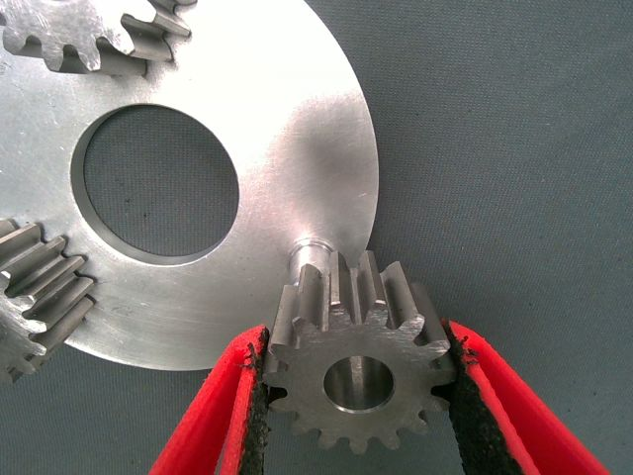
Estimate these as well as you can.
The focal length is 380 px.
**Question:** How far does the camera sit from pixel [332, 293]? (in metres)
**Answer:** Pixel [332, 293] sits about 0.079 metres away.

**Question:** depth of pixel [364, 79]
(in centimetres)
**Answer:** Roughly 11.4 centimetres.

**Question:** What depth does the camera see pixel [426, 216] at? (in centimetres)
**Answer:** Close to 13.2 centimetres.

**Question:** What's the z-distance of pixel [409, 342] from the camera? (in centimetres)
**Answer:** 7.7 centimetres from the camera.

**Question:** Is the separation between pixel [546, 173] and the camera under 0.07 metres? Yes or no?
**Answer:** no

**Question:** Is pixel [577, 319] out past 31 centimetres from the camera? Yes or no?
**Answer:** no

